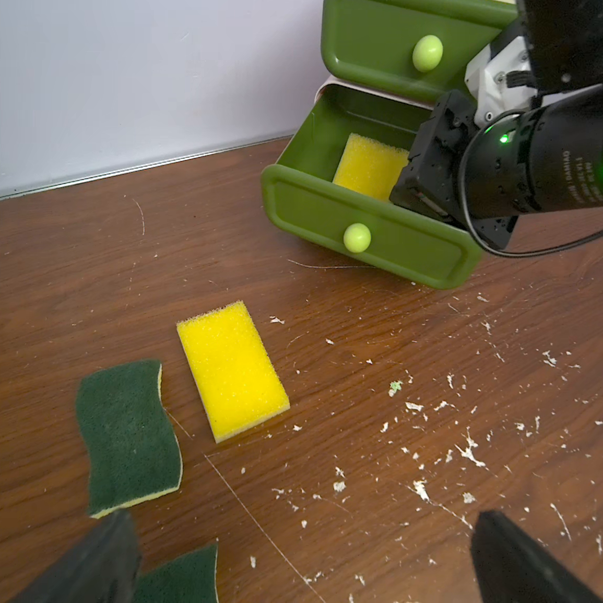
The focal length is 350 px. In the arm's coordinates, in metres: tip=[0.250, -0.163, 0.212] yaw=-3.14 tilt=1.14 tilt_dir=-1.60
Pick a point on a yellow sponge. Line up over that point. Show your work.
Yellow sponge: pixel (240, 388)
Going straight down, the gripper lands at: (280, 575)
Error right in the picture ≈ -0.041 m
Error up in the picture ≈ 0.126 m
Picture right, in the arm's axes = (cos(yaw), sin(yaw)) = (cos(-3.14), sin(-3.14)) = (-1.000, -0.002)
Picture up, in the arm's axes = (-sin(yaw), cos(yaw)) = (0.002, -1.000)
Move = error right × picture right + error up × picture up = -0.041 × (-1.000, -0.002) + 0.126 × (0.002, -1.000) = (0.041, -0.126) m
New position = tip + move = (0.250, -0.163) + (0.041, -0.126) = (0.291, -0.289) m
Length of the move = √(0.041² + (-0.126)²) = 0.133 m
Lined up to begin with (within 0.02 m)? 0.133 ≥ 0.02, so no
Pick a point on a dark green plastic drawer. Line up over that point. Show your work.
Dark green plastic drawer: pixel (422, 249)
Going straight down, the gripper lands at: (280, 575)
Error right in the picture ≈ 0.112 m
Error up in the picture ≈ 0.212 m
Picture right, in the arm's axes = (cos(yaw), sin(yaw)) = (cos(-3.14), sin(-3.14)) = (-1.000, -0.002)
Picture up, in the arm's axes = (-sin(yaw), cos(yaw)) = (0.002, -1.000)
Move = error right × picture right + error up × picture up = 0.112 × (-1.000, -0.002) + 0.212 × (0.002, -1.000) = (-0.112, -0.212) m
New position = tip + move = (0.250, -0.163) + (-0.112, -0.212) = (0.138, -0.375) m
Length of the move = √((-0.112)² + (-0.212)²) = 0.240 m
Lined up to begin with (within 0.02 m)? 0.240 ≥ 0.02, so no
